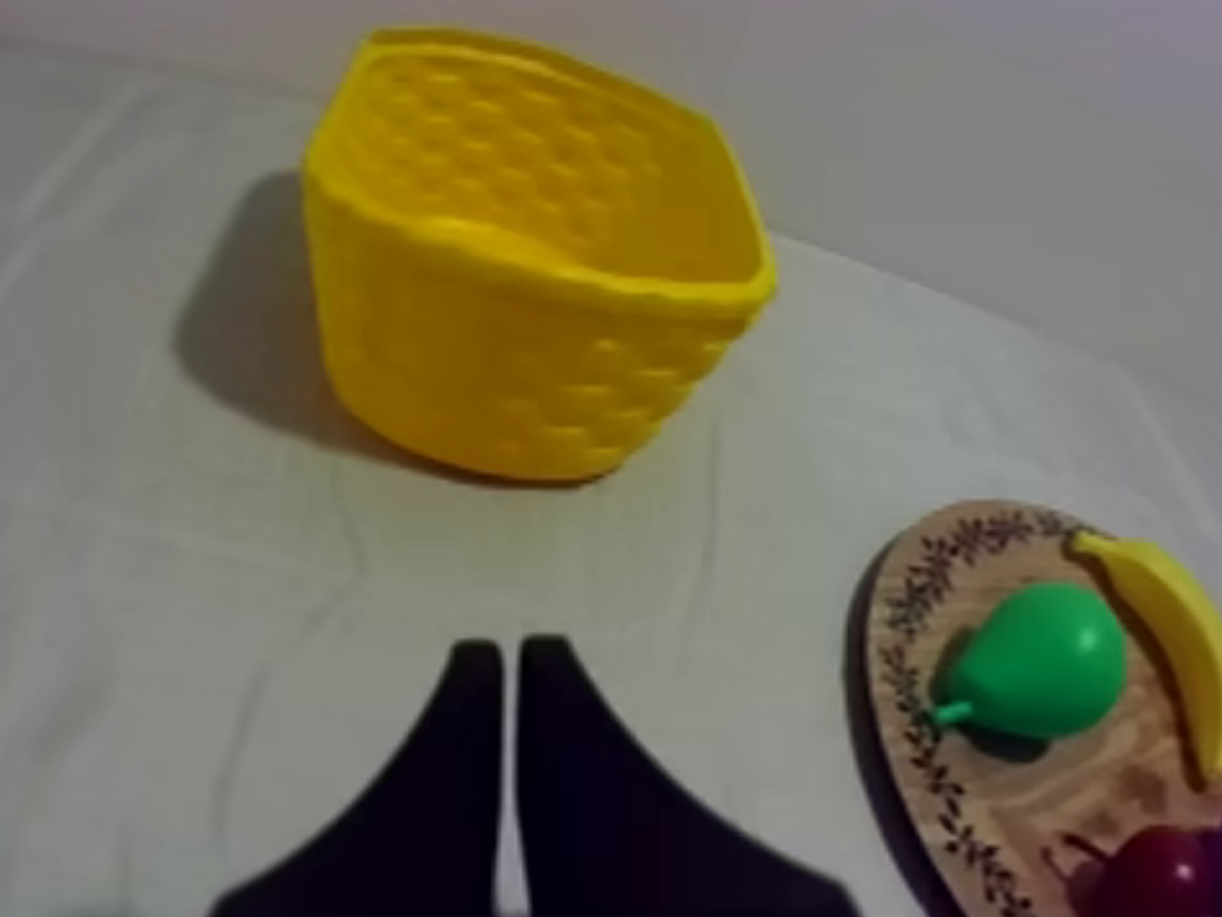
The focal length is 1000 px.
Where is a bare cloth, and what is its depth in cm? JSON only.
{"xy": [19, 517], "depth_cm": 35.4}
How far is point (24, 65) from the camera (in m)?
0.62
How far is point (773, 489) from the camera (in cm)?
48.7
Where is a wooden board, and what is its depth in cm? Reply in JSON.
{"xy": [910, 750], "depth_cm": 36.4}
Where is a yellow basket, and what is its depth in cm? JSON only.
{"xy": [507, 365], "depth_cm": 37.5}
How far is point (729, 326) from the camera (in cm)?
37.9
